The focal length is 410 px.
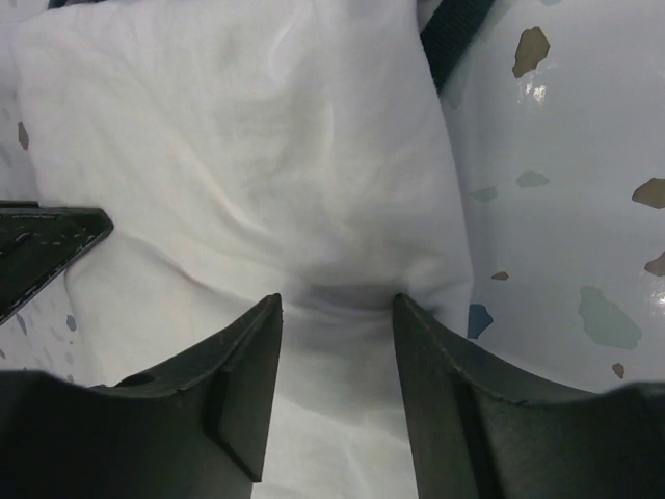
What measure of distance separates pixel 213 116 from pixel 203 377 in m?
0.116

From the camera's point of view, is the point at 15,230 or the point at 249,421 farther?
the point at 15,230

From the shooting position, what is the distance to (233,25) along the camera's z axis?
0.458ft

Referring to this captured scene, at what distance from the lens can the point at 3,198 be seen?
0.293 meters

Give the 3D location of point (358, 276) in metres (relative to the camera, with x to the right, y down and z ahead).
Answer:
(0.007, 0.007, 0.148)

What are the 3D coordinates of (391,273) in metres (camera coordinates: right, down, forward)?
(0.018, 0.006, 0.143)

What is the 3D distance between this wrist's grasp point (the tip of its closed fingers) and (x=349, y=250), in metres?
0.021

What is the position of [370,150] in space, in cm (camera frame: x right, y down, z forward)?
(0.9, -3.3, 12.7)

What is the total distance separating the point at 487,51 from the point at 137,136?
153 millimetres

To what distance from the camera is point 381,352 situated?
0.522 feet

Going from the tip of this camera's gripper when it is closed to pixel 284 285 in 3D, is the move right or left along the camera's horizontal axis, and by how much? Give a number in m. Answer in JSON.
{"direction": "left", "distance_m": 0.022}

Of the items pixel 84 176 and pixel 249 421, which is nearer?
pixel 249 421

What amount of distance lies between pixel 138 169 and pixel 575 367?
20.0 cm

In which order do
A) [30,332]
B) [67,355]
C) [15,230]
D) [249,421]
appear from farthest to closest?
[30,332] → [67,355] → [15,230] → [249,421]

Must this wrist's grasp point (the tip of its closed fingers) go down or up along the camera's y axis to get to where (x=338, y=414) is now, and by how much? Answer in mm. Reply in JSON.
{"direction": "down", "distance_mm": 51}

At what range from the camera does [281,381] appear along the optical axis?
0.598 feet

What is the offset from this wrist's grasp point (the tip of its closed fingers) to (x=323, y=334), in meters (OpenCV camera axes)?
(-0.005, 0.014, 0.015)

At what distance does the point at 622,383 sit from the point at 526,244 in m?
0.053

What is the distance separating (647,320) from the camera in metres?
0.118

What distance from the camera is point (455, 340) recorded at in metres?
0.100

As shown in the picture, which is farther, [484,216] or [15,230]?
[15,230]

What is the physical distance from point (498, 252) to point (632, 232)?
1.44 inches

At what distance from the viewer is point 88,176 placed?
8.41 inches

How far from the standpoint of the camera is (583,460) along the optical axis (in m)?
0.041

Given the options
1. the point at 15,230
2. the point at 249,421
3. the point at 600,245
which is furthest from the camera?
the point at 15,230

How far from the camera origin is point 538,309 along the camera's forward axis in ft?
0.435

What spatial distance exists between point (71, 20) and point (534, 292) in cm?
22.2
